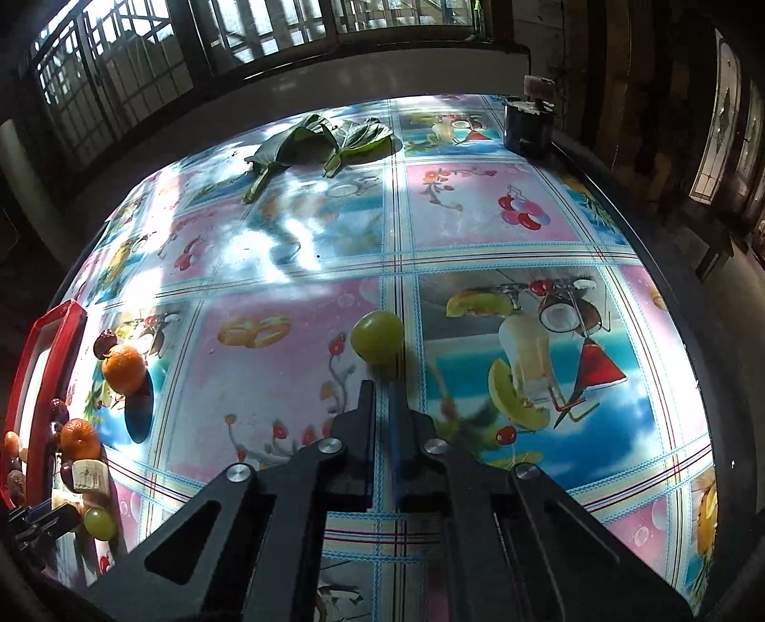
Judged by actual dimensions rather than image size, the smaller of the dark small container located at 527,122 and the green grape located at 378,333 is the green grape.
To place the green grape at the dark small container located at 527,122, the robot would have to move it horizontally to the right in the image.
the depth move for the green grape to reach the dark small container located at 527,122, relative to the camera, is farther
The vertical direction in the picture that takes the dark small container located at 527,122 to the green grape is down.
